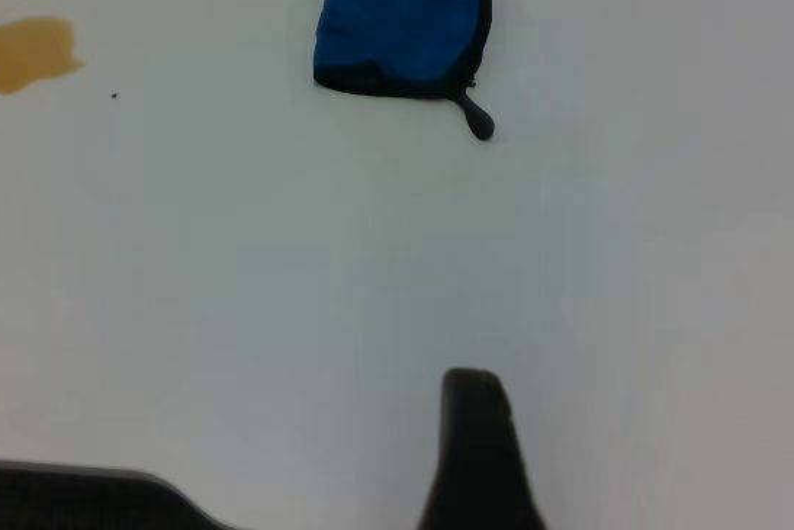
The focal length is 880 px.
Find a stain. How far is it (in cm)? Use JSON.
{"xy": [18, 53], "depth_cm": 61.5}
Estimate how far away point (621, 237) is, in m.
0.54
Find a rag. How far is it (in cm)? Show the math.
Location: (404, 35)
Edge pixels: (316, 42), (481, 58)
Apparent size = √((481 − 316)² + (58 − 42)²) = 166 px
Real size ≈ 11.2 cm
Distance = focal length × real size ÷ apparent size = 880 × 11.2 ÷ 166 = 59.4 cm
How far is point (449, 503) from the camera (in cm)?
9.1
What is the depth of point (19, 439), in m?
0.47
